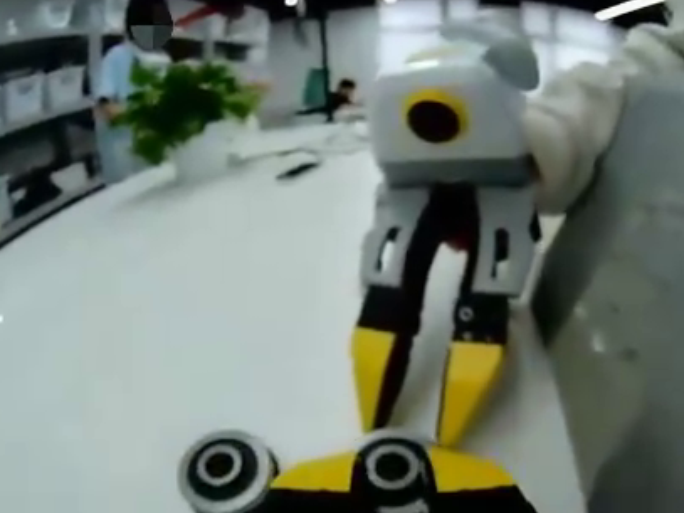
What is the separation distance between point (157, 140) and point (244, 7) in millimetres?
4080

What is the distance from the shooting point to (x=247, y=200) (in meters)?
0.545

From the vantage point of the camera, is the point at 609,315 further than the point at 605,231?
No

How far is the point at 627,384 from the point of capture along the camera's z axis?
5.29 inches

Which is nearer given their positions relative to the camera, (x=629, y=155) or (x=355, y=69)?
(x=629, y=155)

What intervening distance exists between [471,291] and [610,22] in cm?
594.2

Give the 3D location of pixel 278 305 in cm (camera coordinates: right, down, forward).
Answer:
(-4.7, 3.5, 25.8)

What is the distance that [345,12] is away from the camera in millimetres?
4220

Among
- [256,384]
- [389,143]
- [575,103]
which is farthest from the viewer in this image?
[575,103]

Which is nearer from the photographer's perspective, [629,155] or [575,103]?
[629,155]

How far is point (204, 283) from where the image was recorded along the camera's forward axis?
0.998 feet

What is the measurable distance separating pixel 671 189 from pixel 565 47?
5.338 m

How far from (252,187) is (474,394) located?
57.1 cm

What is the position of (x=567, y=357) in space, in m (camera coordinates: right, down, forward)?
(0.147, 0.065, 0.195)

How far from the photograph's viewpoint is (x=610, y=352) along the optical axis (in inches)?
6.20

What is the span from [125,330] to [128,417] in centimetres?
10.3

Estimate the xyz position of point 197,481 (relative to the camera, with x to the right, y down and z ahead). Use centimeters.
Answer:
(-5.9, 8.5, 11.1)

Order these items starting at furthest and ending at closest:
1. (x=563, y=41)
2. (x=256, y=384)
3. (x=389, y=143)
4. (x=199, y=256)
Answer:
(x=563, y=41) → (x=199, y=256) → (x=256, y=384) → (x=389, y=143)

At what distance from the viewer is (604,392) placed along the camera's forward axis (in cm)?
14.9

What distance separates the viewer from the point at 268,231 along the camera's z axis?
15.88 inches

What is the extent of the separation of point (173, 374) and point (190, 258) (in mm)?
187

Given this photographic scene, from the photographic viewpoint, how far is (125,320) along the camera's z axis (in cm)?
26.4

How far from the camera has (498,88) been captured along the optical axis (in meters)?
0.126
